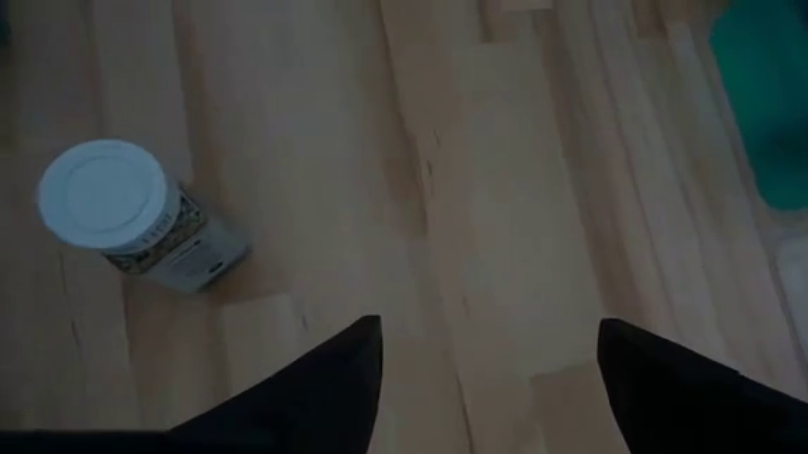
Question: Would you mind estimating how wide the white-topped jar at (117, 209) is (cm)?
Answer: About 3.9 centimeters across.

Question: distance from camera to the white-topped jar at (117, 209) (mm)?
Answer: I'd estimate 174 millimeters.

